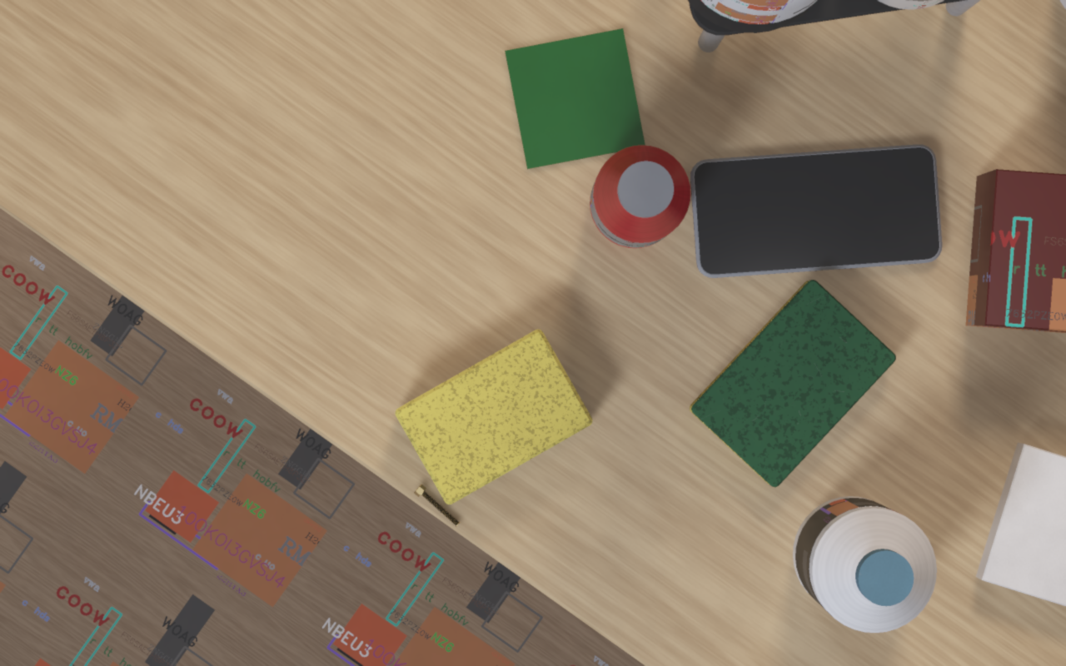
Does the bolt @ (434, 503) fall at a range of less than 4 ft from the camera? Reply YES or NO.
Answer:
NO
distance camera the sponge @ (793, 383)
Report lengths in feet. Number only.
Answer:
4.8
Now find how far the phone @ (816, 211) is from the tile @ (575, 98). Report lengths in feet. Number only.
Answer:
0.5
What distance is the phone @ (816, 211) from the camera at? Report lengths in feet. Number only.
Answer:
4.9
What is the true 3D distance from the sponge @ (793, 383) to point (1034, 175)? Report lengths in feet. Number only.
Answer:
0.6
